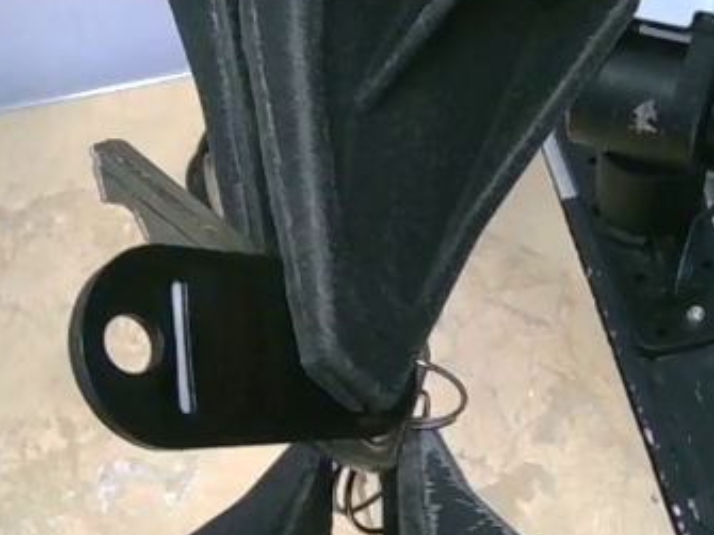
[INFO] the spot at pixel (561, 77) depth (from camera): 0.13 m
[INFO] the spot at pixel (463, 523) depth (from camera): 0.10 m
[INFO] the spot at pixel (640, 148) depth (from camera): 0.45 m
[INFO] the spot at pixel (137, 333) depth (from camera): 0.10 m
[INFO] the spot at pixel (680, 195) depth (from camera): 0.49 m
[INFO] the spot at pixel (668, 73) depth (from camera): 0.43 m
